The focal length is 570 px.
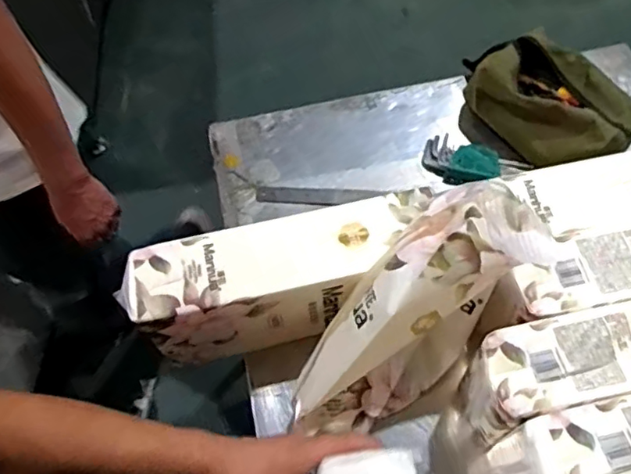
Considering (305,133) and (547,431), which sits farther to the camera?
(305,133)

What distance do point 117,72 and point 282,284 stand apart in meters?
1.661

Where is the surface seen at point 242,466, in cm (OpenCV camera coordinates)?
(-6.5, 20.5, 51.3)

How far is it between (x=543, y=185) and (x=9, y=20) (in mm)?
629

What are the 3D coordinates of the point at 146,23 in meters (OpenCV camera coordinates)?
(-0.632, -0.798, 2.169)

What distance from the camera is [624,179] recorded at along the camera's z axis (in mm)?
637

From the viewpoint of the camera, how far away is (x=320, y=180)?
845mm

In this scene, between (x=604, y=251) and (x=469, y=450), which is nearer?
(x=604, y=251)

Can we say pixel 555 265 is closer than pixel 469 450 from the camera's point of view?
Yes

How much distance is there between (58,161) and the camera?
0.770 metres

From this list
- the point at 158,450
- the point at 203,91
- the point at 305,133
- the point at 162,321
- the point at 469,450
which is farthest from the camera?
the point at 203,91

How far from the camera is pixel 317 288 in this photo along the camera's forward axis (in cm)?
60.3

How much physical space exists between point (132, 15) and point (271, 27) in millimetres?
514

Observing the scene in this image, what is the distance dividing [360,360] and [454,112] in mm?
487

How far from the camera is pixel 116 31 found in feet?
6.853

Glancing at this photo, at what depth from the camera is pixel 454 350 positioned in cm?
65.5

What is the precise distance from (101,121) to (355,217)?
147.1cm

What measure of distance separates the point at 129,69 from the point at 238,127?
1341mm

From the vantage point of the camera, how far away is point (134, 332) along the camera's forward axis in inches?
57.57

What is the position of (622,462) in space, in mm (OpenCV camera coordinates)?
(272, 199, 488)

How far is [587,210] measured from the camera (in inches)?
24.41

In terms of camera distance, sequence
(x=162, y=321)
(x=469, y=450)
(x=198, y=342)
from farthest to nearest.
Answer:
(x=469, y=450) > (x=198, y=342) > (x=162, y=321)

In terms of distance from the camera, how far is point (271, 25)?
220.3 cm
